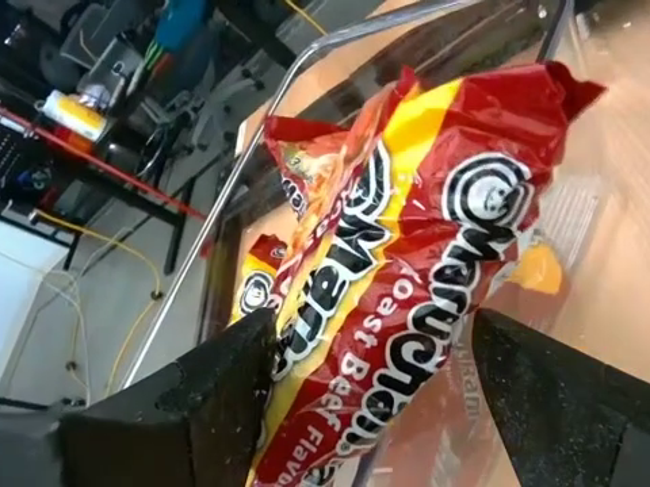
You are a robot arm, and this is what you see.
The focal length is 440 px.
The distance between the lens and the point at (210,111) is 313.8 cm.
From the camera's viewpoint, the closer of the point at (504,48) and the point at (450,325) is the point at (450,325).
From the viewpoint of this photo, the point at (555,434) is 7.1 cm away.
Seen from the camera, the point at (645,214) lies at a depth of 18.2 cm.
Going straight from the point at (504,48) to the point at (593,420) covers 26.8 cm.
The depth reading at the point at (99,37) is 177.2 cm.
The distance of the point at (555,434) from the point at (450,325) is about 2.6 cm.
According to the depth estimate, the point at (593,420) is 6.2 cm from the camera.
